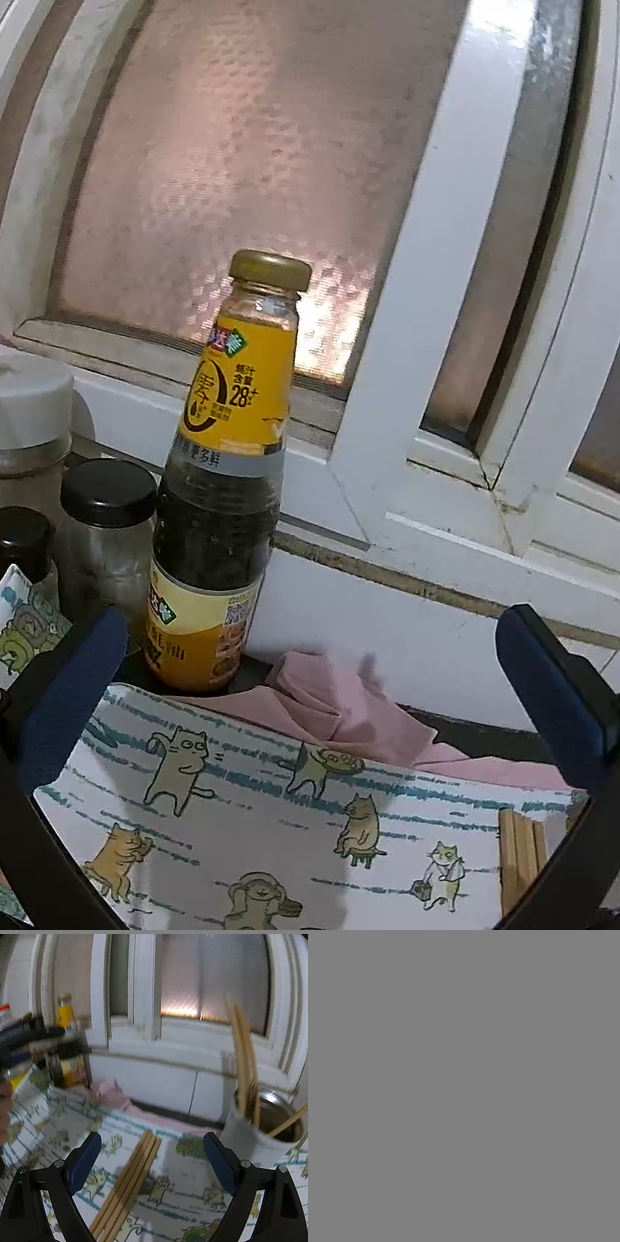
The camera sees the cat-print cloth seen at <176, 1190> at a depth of 150 millimetres.
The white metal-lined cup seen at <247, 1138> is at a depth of 96 millimetres.
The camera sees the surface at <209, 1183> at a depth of 155 millimetres.
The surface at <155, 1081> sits 282 millimetres from the camera.
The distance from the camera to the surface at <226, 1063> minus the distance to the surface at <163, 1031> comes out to -73 millimetres.
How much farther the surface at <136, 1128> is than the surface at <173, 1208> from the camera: 114 millimetres.
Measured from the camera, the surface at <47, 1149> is 185 millimetres away.
